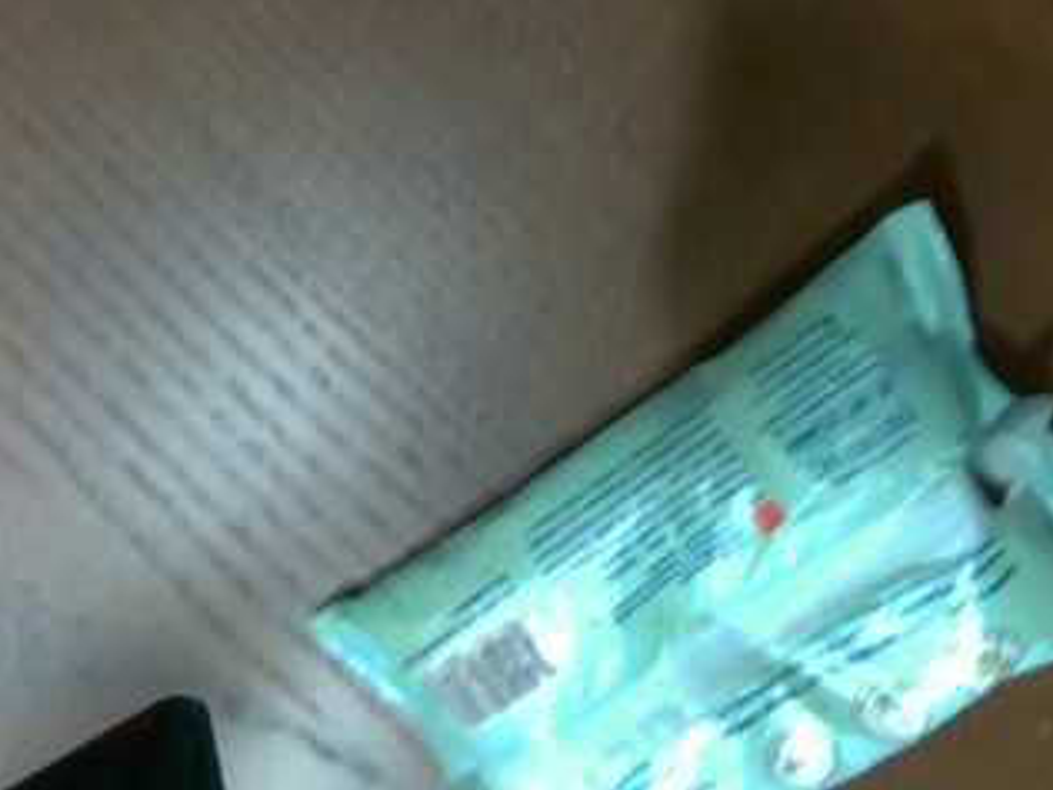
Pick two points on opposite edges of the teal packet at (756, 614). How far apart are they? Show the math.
Actual size ≈ 7.5 cm
Edges: (621, 418), (864, 769)
Apparent size = √((864 − 621)² + (769 − 418)²) = 427 px
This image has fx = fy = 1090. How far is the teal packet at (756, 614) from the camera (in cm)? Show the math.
Distance = focal length × actual size ÷ apparent size = 1090 × 7.5 ÷ 427 = 19.1 cm
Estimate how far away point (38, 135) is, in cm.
18.7
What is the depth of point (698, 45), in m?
0.184
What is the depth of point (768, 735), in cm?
19.1
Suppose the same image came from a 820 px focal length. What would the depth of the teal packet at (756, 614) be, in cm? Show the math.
Distance = focal length × actual size ÷ apparent size = 820 × 7.5 ÷ 427 = 14.4 cm
